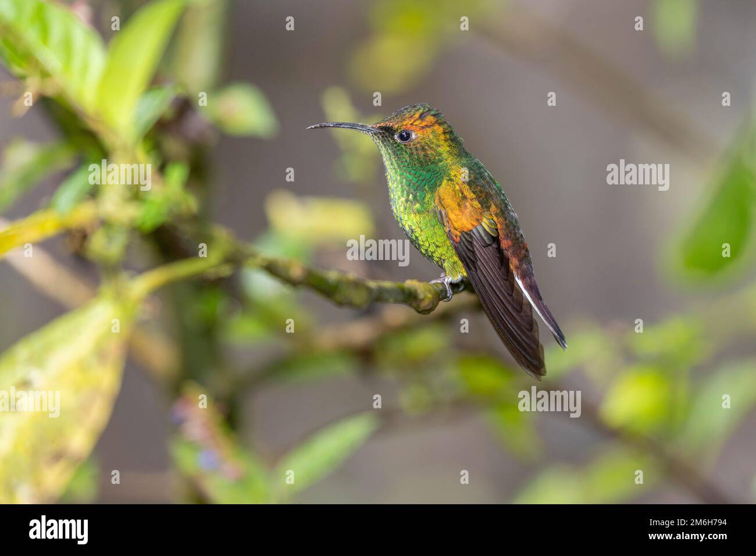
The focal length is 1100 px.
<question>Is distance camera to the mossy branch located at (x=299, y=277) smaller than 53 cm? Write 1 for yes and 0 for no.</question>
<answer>1</answer>
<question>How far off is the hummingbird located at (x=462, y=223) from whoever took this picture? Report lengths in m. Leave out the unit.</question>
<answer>0.287</answer>
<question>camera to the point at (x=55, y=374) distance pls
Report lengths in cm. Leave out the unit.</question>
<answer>40.9</answer>
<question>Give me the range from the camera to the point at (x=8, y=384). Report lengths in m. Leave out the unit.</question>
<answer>0.413</answer>
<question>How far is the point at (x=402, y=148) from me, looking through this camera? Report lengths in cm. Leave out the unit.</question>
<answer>29.8</answer>
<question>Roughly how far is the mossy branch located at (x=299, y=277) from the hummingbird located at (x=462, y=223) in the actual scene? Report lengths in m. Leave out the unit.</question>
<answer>0.046</answer>
